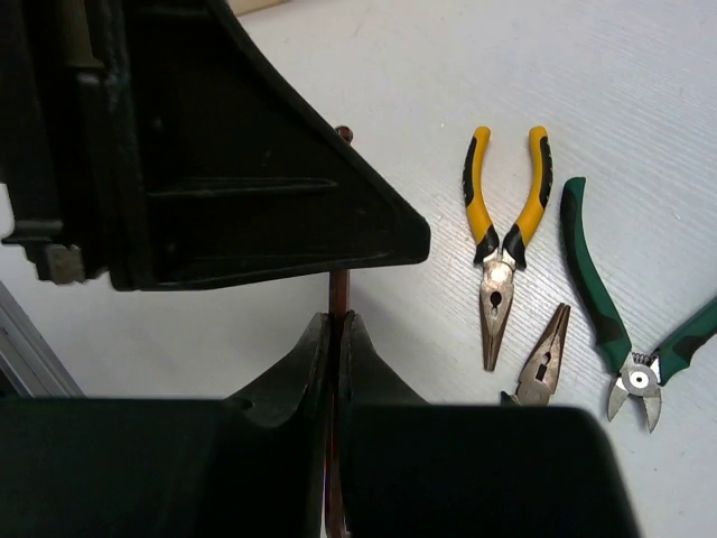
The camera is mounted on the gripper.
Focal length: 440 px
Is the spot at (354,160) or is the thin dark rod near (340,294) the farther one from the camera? The thin dark rod near (340,294).
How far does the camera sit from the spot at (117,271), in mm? Roughly 103 mm.
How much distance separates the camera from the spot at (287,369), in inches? Roughly 3.8 in.
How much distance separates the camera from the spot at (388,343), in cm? Roughly 30.5 cm.
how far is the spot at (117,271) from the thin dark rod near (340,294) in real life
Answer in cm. Roughly 6.3 cm.
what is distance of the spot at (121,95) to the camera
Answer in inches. Roughly 3.6 in.
